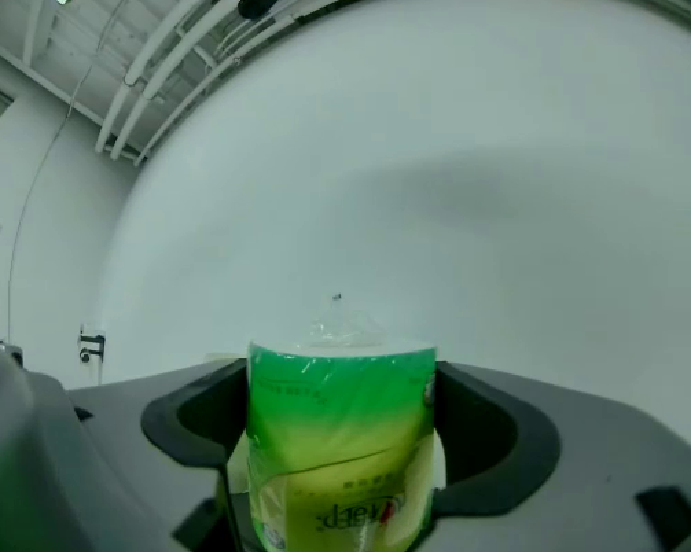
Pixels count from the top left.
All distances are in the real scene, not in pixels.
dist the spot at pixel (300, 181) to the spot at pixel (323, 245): 9.5 cm
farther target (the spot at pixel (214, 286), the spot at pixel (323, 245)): the spot at pixel (214, 286)
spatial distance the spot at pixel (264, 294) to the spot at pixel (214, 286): 9.3 cm
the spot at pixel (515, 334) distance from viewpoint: 10.6 cm
